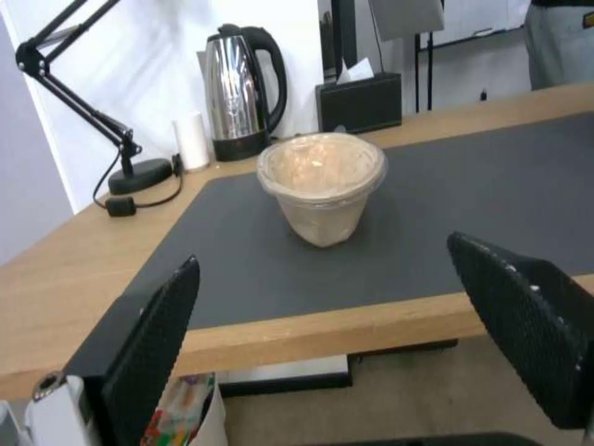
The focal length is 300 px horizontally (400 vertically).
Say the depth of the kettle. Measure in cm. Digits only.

71.5

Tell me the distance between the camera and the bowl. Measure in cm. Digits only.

41.8

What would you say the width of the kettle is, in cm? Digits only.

19.9

